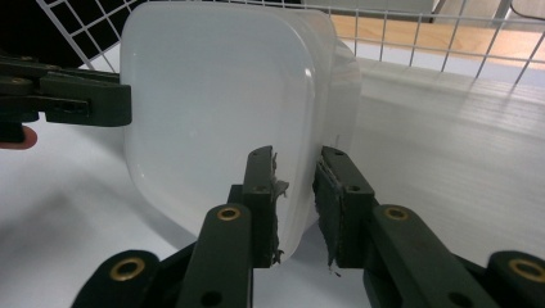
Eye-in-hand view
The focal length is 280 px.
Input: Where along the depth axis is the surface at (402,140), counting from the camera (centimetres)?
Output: approximately 19.3 cm
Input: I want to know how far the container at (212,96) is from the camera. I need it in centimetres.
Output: approximately 12.7 cm
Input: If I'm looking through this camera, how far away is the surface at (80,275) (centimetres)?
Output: approximately 19.1 cm
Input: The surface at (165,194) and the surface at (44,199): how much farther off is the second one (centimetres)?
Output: approximately 7.3 cm
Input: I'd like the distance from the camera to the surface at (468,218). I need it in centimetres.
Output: approximately 15.1 cm
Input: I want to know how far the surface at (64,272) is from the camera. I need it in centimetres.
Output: approximately 19.4 cm
